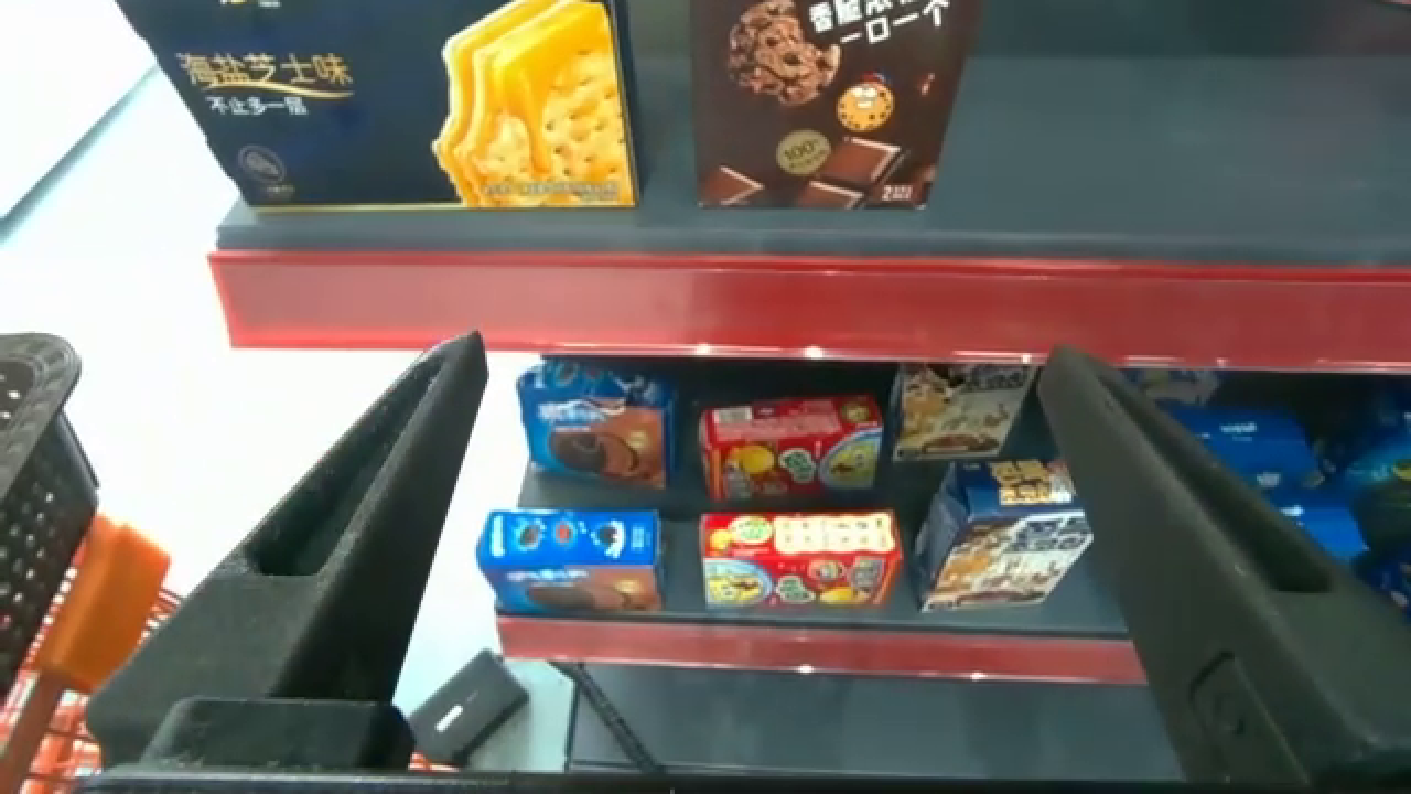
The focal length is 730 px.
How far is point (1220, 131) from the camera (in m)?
0.303
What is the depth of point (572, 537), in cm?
52.3
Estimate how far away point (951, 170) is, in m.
0.284
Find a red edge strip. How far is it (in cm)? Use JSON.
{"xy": [644, 305], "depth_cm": 27.0}
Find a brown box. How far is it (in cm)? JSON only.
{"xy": [825, 76], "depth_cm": 23.2}
